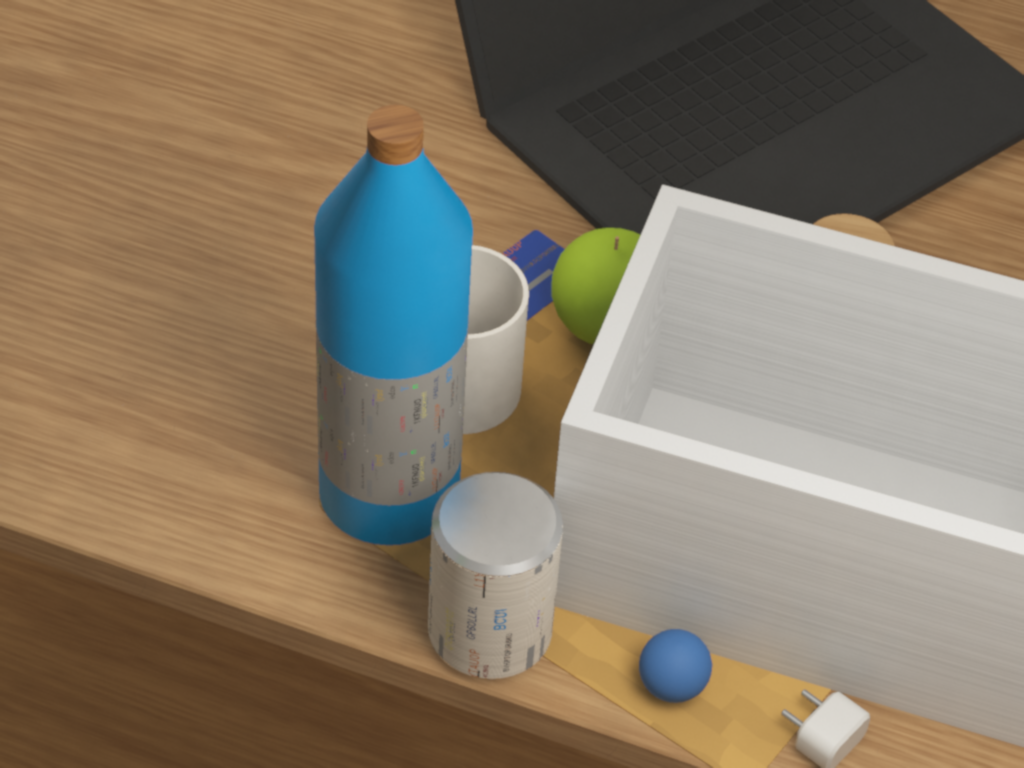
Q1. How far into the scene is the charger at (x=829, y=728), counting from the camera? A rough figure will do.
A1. 1.4 m

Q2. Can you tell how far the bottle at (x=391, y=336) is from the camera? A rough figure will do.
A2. 1.4 m

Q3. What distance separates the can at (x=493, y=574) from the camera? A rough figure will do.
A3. 1.4 m

